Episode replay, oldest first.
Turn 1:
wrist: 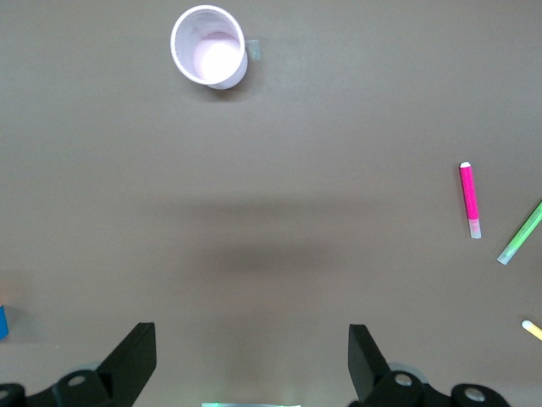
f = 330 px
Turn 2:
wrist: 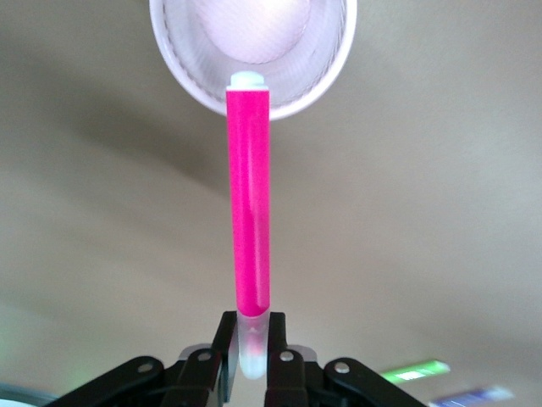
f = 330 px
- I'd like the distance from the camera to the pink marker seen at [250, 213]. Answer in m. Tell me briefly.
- 0.127 m, roughly.
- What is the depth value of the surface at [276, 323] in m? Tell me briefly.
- Roughly 0.146 m.
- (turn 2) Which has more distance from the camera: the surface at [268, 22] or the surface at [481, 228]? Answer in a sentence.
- My answer is the surface at [481, 228].
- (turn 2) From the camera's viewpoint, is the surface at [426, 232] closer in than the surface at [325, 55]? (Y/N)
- N
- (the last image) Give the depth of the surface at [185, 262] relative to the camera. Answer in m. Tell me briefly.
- About 0.367 m.
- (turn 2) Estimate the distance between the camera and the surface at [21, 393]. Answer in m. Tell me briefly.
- Maybe 0.528 m.
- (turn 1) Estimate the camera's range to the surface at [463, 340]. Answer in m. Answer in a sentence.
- The surface at [463, 340] sits about 0.610 m away.
